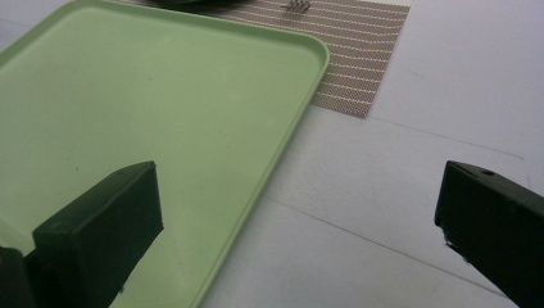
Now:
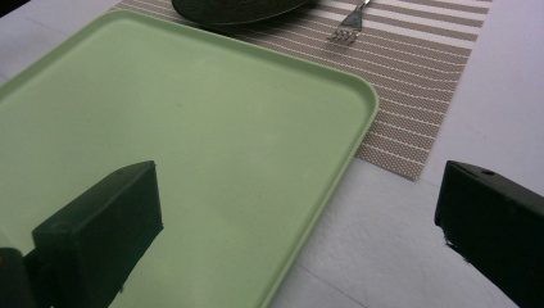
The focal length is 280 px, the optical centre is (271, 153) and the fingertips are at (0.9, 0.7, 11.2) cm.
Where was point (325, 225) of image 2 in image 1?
[288, 163]
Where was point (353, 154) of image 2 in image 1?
[308, 100]
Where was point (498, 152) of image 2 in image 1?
[433, 87]
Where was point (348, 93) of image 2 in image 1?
[303, 51]
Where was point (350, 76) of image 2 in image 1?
[304, 36]
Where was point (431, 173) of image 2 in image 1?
[378, 111]
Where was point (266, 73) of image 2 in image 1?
[229, 43]
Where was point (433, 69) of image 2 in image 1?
[377, 26]
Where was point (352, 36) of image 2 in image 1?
[306, 4]
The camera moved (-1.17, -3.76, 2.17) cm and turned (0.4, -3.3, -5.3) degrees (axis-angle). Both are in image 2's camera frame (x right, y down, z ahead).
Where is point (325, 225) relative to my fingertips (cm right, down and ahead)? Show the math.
Same point in image 1: (288, 163)
Lens distortion: small
Without the rotation = (288, 163) rotated by (-0.4, 3.3, 5.3) degrees = (303, 167)
Disparity in y = 167 - 225 = -58 px
Pixels from centre = 167 - 153 = 14 px
Depth = (focal length * move down - pixels from centre * move ahead) / disparity = (280 * (-3.76) - 14 * 2.17) / (-58) = (-1052.8 - 30.38) / (-58) = -1083.18 / (-58) = 18.7 cm
Right of the camera = (x - centre x) * depth / focal length = (325 - 271) * 18.7 / 280 = 3.6 cm
Down from the camera = (y - centre y) * depth / focal length = (225 - 153) * 18.7 / 280 = 4.8 cm
From the fingertips = (right, down, depth) - fingertips = (3.6, 4.8, 18.7) - (0.9, 0.7, 11.2) = (2.7, 4.1, 7.5) cm
Between the fingers? no
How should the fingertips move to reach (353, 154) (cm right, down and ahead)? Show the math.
Same point in image 1: (308, 100)
Lens distortion: small
Without the rotation = (308, 100) rotated by (-0.4, 3.3, 5.3) degrees = (329, 106)
Disparity in y = 106 - 154 = -48 px
Pixels from centre = 106 - 153 = -47 px
Depth = (focal length * move down - pixels from centre * move ahead) / disparity = (280 * (-3.76) - (-47) * 2.17) / (-48) = (-1052.8 - (-101.99)) / (-48) = -950.81 / (-48) = 19.8 cm
Right of the camera = (x - centre x) * depth / focal length = (353 - 271) * 19.8 / 280 = 5.8 cm
Down from the camera = (y - centre y) * depth / focal length = (154 - 153) * 19.8 / 280 = 0.1 cm
From the fingertips = (right, down, depth) - fingertips = (5.8, 0.1, 19.8) - (0.9, 0.7, 11.2) = (4.9, -0.6, 8.6) cm
Between the fingers? no
